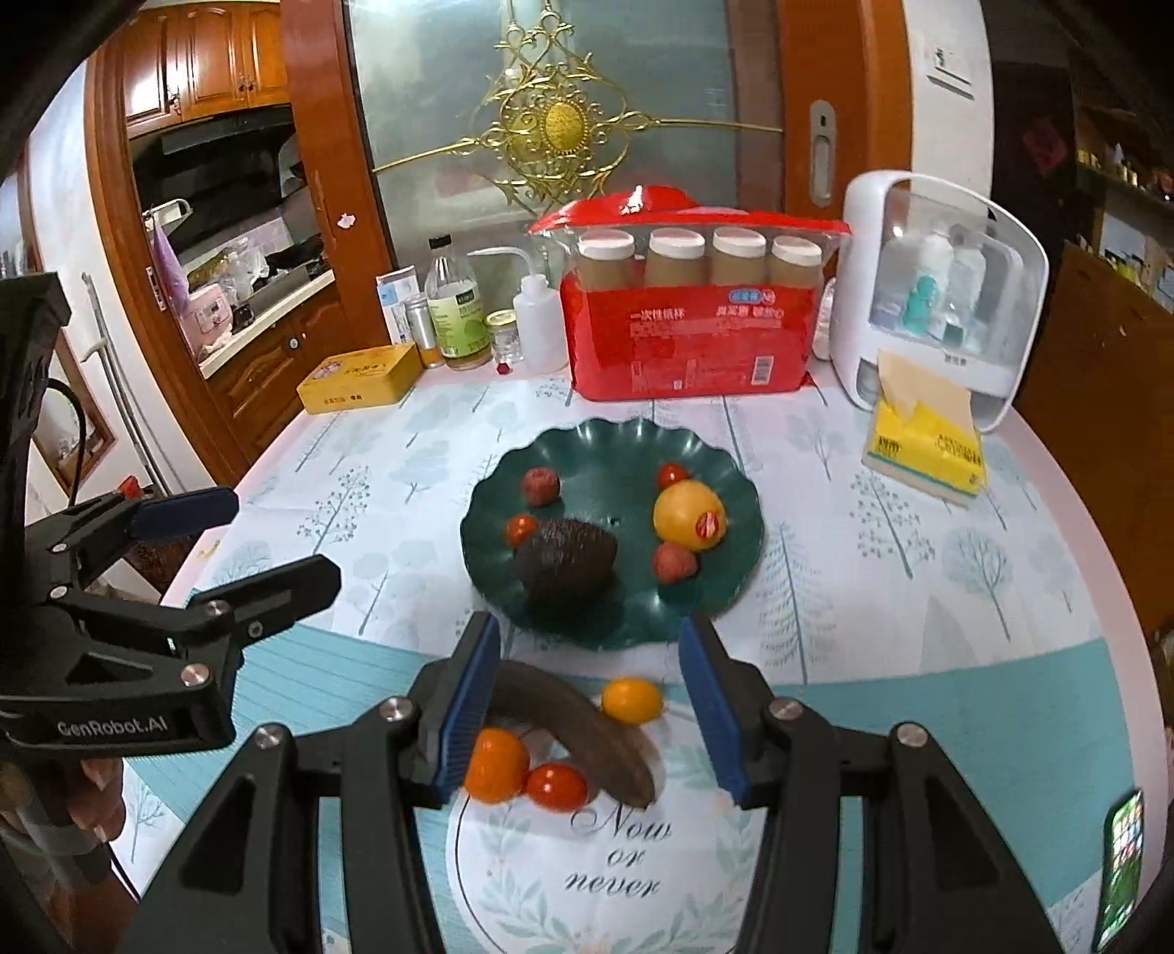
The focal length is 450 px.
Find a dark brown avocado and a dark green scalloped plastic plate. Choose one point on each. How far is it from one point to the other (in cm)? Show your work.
Dark brown avocado: at (565, 559), depth ≈ 28.9 cm
Dark green scalloped plastic plate: at (742, 543), depth ≈ 32.8 cm
Difference in the image plane ≈ 13.2 cm
Depth difference = 32.8 - 28.9 = 3.9 cm
Distance = sqrt(difference in the image plane^2 + depth difference^2) = sqrt(13.2^2 + 3.9^2) = 13.8 cm
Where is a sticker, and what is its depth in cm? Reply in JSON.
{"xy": [708, 526], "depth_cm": 31.6}
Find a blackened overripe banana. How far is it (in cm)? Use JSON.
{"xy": [587, 734], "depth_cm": 22.8}
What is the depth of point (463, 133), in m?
0.458
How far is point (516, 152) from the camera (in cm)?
47.6
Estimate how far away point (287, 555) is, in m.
0.386
